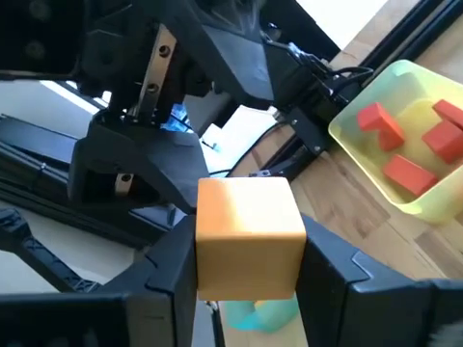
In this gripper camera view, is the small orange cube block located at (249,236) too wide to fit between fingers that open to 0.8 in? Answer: yes
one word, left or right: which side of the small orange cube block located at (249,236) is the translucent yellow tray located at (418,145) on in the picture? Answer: right
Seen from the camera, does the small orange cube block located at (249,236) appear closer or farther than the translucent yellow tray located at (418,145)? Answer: closer
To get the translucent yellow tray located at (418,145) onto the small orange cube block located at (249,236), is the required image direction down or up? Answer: down
